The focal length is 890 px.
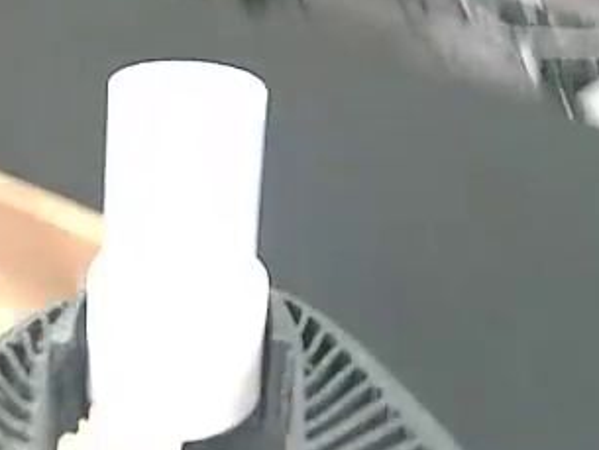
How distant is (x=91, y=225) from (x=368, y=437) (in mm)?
281

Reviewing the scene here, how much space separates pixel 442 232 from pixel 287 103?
4.20 inches

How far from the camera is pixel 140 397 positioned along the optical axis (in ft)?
0.392

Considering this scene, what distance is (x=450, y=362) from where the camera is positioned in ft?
1.308

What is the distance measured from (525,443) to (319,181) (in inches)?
5.94

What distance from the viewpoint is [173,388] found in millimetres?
119

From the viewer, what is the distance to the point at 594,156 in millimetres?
487

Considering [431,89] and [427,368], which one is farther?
[431,89]

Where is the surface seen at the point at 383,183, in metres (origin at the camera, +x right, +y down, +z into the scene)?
(0.042, -0.021, 0.450)

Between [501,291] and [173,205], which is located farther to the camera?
[501,291]

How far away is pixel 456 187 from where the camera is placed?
45.7 cm

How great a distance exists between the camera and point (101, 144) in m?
0.434

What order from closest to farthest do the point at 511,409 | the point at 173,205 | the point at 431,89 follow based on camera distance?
the point at 173,205 < the point at 511,409 < the point at 431,89

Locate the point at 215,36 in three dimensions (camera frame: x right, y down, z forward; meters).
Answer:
(-0.047, -0.106, 0.493)

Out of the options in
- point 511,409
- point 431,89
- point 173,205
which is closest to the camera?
point 173,205

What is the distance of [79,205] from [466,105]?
21.9cm

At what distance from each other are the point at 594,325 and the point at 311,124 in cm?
16.5

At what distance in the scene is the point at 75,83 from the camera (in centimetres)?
45.4

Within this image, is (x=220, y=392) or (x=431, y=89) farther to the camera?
(x=431, y=89)

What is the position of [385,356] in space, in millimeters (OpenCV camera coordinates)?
(37, 57, 394)

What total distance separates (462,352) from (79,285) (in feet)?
0.557

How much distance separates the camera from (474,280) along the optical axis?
16.78 inches

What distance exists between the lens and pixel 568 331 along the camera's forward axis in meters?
0.419
